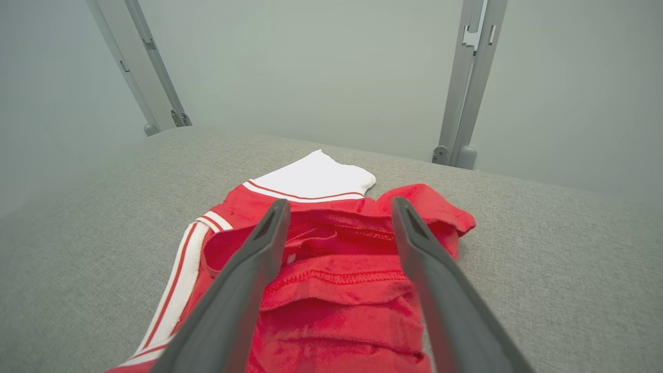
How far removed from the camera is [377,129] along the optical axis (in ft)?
2.315

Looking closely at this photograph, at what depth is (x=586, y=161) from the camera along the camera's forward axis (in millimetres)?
531

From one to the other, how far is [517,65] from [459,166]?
0.259 meters

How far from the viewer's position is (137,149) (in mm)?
497

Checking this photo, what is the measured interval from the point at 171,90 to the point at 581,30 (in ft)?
3.946

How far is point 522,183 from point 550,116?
30.9cm

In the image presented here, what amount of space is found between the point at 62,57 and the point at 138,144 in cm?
46.9

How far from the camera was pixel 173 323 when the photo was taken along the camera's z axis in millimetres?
202

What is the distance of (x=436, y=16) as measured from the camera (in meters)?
0.498

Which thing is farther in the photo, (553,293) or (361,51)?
(361,51)

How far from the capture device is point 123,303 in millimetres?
225

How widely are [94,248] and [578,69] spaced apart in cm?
81.1

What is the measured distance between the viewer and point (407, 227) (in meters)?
0.088

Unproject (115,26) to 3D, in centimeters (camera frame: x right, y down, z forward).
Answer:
(-68.7, -51.1, 77.4)

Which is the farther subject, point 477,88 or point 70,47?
point 70,47

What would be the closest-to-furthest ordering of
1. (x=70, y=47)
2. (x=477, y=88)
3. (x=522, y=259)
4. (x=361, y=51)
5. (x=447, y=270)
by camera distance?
(x=447, y=270) < (x=522, y=259) < (x=477, y=88) < (x=361, y=51) < (x=70, y=47)

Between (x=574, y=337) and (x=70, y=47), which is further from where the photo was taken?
(x=70, y=47)

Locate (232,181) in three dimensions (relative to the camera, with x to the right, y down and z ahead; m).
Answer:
(-0.137, -0.006, 0.358)

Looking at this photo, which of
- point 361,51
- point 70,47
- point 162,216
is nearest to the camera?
point 162,216

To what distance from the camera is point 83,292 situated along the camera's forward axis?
0.788ft

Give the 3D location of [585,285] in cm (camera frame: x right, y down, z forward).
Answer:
(21.2, 8.2, 20.1)

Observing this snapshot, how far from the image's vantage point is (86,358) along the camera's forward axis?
0.193 metres

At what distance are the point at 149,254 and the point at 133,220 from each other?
0.245ft
